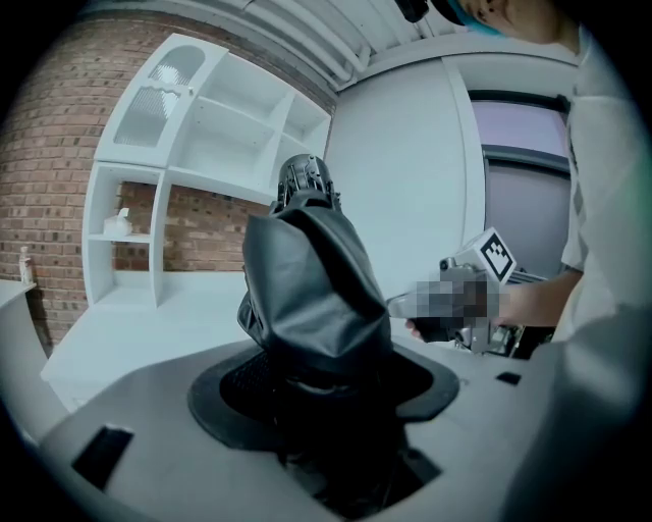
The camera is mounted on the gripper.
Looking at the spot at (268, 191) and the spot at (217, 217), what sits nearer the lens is the spot at (268, 191).
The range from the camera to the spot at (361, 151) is 105 cm.
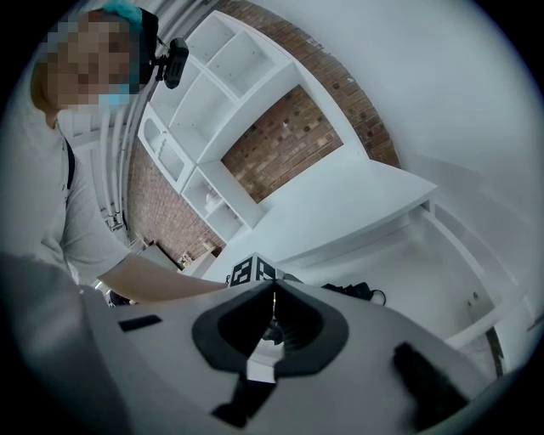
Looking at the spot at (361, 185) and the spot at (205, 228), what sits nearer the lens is the spot at (361, 185).
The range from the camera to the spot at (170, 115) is 62 cm.
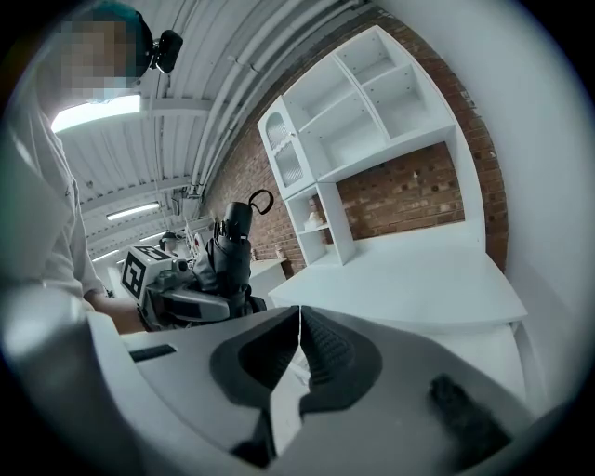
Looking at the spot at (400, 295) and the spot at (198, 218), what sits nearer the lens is the spot at (400, 295).
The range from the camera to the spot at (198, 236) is 224 cm.
